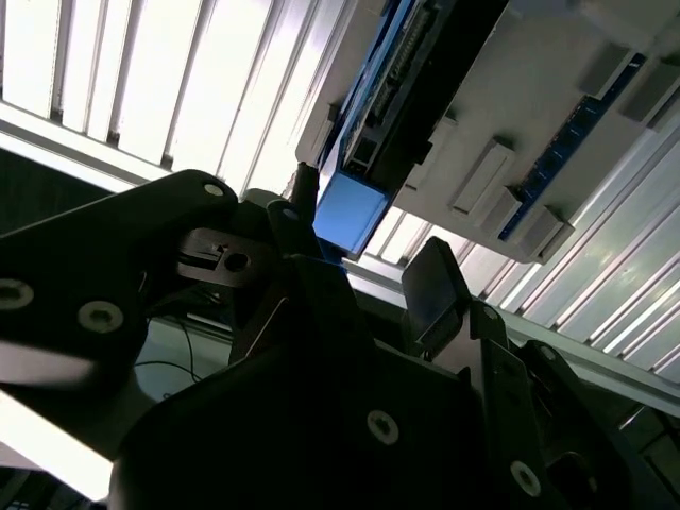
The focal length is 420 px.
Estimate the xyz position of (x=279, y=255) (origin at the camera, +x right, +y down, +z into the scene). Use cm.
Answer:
(-1.4, 0.1, 9.8)

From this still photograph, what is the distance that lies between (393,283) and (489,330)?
9.80 inches

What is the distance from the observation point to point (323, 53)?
26.6 cm

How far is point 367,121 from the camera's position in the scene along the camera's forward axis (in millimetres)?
139

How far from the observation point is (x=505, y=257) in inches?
13.42

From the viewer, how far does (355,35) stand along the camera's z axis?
254mm

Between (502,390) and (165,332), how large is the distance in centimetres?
136.3

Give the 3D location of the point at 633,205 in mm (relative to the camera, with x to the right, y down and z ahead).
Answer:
(222, -36, 313)

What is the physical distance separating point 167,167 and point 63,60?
91 millimetres

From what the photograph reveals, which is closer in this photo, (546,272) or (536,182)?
(536,182)

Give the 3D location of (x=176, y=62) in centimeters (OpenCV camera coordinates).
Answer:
(-10.5, -12.4, 27.1)

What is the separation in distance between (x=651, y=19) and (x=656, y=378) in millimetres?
404

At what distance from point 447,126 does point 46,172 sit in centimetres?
129.0

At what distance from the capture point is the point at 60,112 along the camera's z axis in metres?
0.291

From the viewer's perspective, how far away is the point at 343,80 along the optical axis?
10.56 inches

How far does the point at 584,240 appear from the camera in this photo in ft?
1.085

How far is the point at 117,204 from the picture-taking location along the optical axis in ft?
0.284

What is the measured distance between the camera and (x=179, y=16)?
0.844ft

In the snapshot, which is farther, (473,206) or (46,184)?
(46,184)

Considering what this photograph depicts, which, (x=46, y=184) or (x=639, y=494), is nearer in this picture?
(x=639, y=494)

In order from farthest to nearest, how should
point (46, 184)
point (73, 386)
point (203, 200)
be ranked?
point (46, 184) → point (203, 200) → point (73, 386)

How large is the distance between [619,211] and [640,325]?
126 mm

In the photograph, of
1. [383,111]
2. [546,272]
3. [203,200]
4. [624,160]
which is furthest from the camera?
[546,272]
